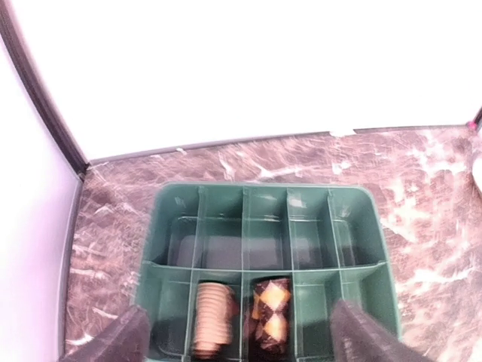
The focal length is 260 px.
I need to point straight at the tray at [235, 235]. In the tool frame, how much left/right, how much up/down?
Left by 0.1 cm; down by 14.9 cm.
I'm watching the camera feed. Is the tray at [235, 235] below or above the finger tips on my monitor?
Above.
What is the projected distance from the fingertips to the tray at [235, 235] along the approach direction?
Approx. 26.4 cm.
